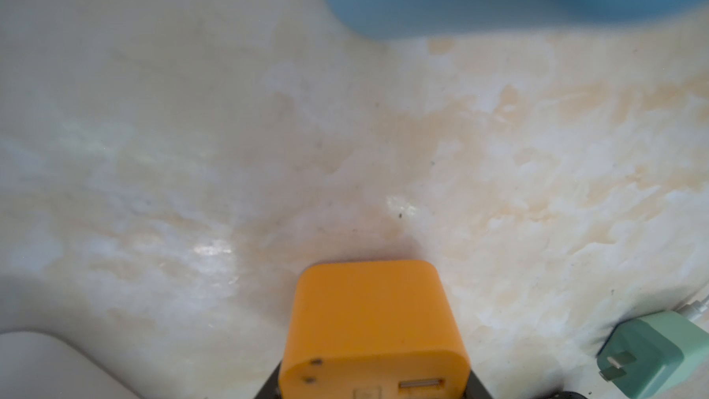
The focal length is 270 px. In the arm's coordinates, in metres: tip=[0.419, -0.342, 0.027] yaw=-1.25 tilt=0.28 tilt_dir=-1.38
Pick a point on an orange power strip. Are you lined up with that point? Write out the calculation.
Orange power strip: pixel (369, 332)
Spot straight below the gripper: (375, 364)
Error right in the image ~ -0.005 m
Error up in the image ~ 0.034 m
Image right, in the arm's axes = (cos(yaw), sin(yaw)) = (cos(-1.25), sin(-1.25)) = (0.315, -0.949)
Image up, in the arm's axes = (-sin(yaw), cos(yaw)) = (0.949, 0.315)
Move = error right * image right + error up * image up = -0.005 * (0.315, -0.949) + 0.034 * (0.949, 0.315) = (0.031, 0.015) m
Goal = tip + move = (0.419, -0.342) + (0.031, 0.015) = (0.450, -0.327) m
Length of the move = sqrt(0.031**2 + 0.015**2) = 0.034 m
Lined up (within 0.02 m)? 0.034 >= 0.02, so no
